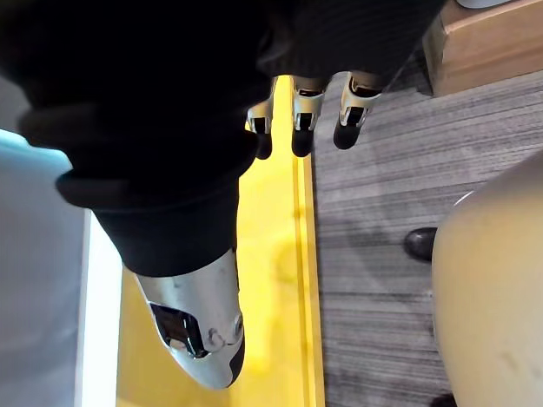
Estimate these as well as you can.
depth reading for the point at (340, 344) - 0.570 meters.
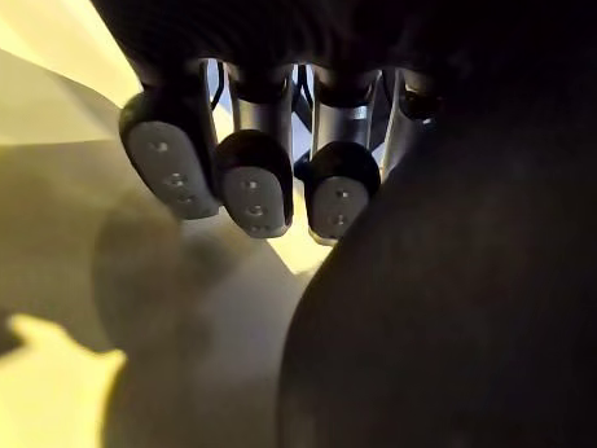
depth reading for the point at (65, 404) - 0.084 meters.
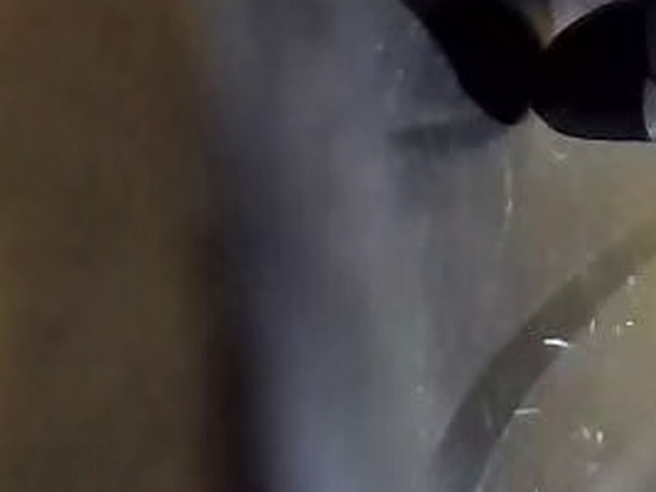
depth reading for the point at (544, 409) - 0.111 meters.
